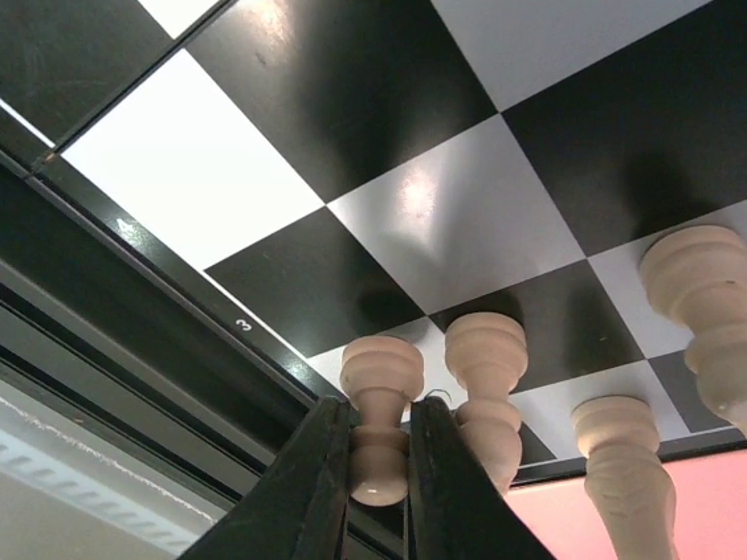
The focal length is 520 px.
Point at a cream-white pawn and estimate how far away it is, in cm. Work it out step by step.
Position in the image: (380, 367)
Edge pixels: (382, 336), (382, 505)
Apparent size = 505 − 336 = 169 px
Physical size ≈ 2.9 cm
Depth = focal length × physical size ÷ apparent size = 520 × 2.9 ÷ 169 = 8.9 cm
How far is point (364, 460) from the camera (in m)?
0.09
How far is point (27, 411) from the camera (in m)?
0.18
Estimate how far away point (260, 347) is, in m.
0.12
